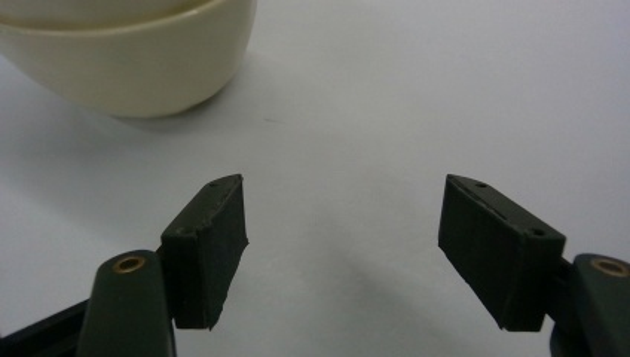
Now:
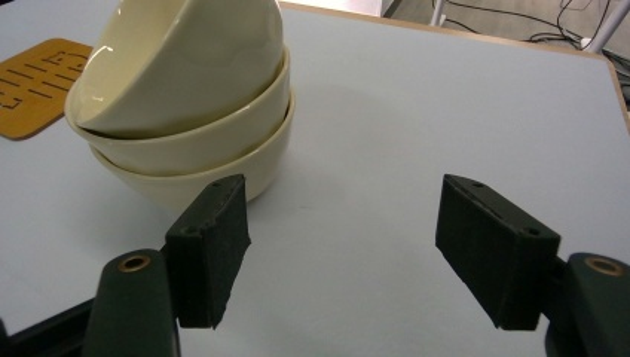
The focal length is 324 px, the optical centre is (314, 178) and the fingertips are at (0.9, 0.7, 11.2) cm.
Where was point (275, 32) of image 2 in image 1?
out of view
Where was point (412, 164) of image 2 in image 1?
[399, 83]
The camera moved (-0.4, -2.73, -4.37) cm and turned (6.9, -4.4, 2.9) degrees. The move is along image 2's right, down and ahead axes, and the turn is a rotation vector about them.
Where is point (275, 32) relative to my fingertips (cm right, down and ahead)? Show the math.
Same point in image 1: out of view, so can't triangulate
Estimated depth ≈ 15.7 cm
Right of the camera = (x - centre x) * depth / focal length = (275 - 314) * 15.7 / 324 = -1.9 cm
Down from the camera = (y - centre y) * depth / focal length = (32 - 178) * 15.7 / 324 = -7.1 cm
From the fingertips = (right, down, depth) - fingertips = (-1.9, -7.1, 15.7) - (0.9, 0.7, 11.2) = (-2.8, -7.8, 4.5) cm
If I closed now, would that point be between the fingertips? no
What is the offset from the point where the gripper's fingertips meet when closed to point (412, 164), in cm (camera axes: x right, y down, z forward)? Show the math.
Same point in image 1: (399, 83)
Lens distortion: small
Corrected for the turn = (399, 83) rotated by (-6.9, 4.4, -2.9) degrees = (419, 118)
Disparity in y = 118 - 164 = -46 px
Pixels from centre = 118 - 178 = -60 px
Depth = (focal length * move down - pixels from centre * move ahead) / disparity = (324 * (-2.73) - (-60) * (-4.37)) / (-46) = (-884.52 - 262.2) / (-46) = -1146.72 / (-46) = 24.9 cm
Right of the camera = (x - centre x) * depth / focal length = (412 - 314) * 24.9 / 324 = 7.5 cm
Down from the camera = (y - centre y) * depth / focal length = (164 - 178) * 24.9 / 324 = -1.1 cm
From the fingertips = (right, down, depth) - fingertips = (7.5, -1.1, 24.9) - (0.9, 0.7, 11.2) = (6.6, -1.8, 13.7) cm
If I closed now, would that point be between the fingertips? no
